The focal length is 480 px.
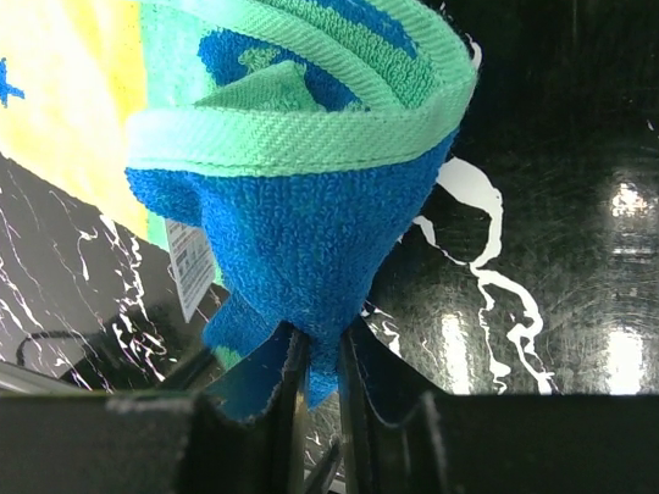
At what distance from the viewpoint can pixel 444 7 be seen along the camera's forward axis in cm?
11.3

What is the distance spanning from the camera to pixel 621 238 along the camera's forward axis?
0.401 ft

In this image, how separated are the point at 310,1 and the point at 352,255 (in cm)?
6.4

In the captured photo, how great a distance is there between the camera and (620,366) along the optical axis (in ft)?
0.467

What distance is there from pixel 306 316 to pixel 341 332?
0.45 inches

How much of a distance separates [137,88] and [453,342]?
0.141 meters

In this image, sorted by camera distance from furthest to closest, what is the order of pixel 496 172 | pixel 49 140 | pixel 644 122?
pixel 49 140 > pixel 496 172 > pixel 644 122

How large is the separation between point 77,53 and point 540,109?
153 millimetres

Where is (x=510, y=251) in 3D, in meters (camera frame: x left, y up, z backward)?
(-0.053, -0.001, -0.139)

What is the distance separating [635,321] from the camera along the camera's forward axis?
132mm

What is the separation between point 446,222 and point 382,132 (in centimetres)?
6.5

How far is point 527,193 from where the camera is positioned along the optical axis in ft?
0.418

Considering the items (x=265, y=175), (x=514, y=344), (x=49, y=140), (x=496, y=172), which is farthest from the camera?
(x=49, y=140)

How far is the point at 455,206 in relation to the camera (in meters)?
0.140

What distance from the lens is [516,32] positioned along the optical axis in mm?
109

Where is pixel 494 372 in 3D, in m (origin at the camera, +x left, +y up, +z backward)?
(-0.058, -0.044, -0.167)

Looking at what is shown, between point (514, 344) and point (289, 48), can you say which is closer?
point (289, 48)

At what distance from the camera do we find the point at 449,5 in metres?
0.112

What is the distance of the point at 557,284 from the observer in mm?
138

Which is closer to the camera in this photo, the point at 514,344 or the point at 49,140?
the point at 514,344

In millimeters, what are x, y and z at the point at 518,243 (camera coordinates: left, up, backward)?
(-54, 1, -137)

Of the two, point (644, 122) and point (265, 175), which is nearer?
point (265, 175)

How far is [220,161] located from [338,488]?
250 mm
